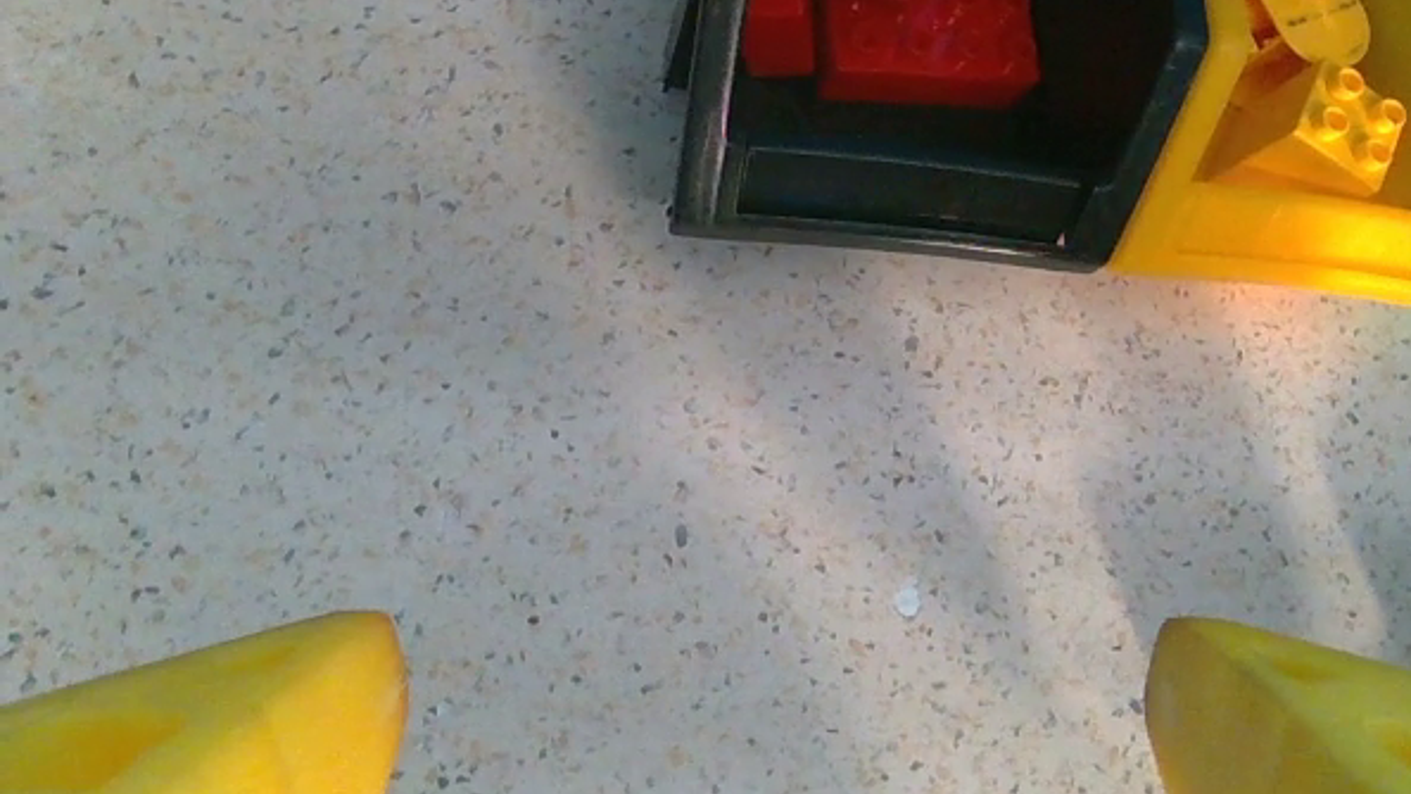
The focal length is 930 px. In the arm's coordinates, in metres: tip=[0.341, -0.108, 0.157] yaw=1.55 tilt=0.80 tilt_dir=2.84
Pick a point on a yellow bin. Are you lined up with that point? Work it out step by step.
Yellow bin: pixel (1331, 248)
Going straight down, the gripper lands at: (611, 627)
Gap right in the image ≈ 0.195 m
Gap up in the image ≈ 0.104 m
Image right, in the arm's axes = (cos(yaw), sin(yaw)) = (cos(1.55), sin(1.55)) = (0.021, 1.000)
Image up, in the arm's axes = (-sin(yaw), cos(yaw)) = (-1.000, 0.021)
Move = gap right · image right + gap up · image up = 0.195 · (0.021, 1.000) + 0.104 · (-1.000, 0.021) = (-0.100, 0.197) m
New position = tip + move = (0.341, -0.108) + (-0.100, 0.197) = (0.241, 0.089) m
Length of the move = √((-0.100)² + 0.197²) = 0.221 m
Lined up (within 0.02 m)? 0.221 ≥ 0.02, so no
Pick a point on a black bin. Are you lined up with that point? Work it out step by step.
Black bin: pixel (903, 210)
Going straight down, the gripper lands at: (611, 627)
Gap right in the image ≈ 0.065 m
Gap up in the image ≈ 0.102 m
Image right, in the arm's axes = (cos(yaw), sin(yaw)) = (cos(1.55), sin(1.55)) = (0.021, 1.000)
Image up, in the arm's axes = (-sin(yaw), cos(yaw)) = (-1.000, 0.021)
Move = gap right · image right + gap up · image up = 0.065 · (0.021, 1.000) + 0.102 · (-1.000, 0.021) = (-0.101, 0.067) m
New position = tip + move = (0.341, -0.108) + (-0.101, 0.067) = (0.240, -0.041) m
Length of the move = √((-0.101)² + 0.067²) = 0.121 m
Lined up (within 0.02 m)? 0.121 ≥ 0.02, so no
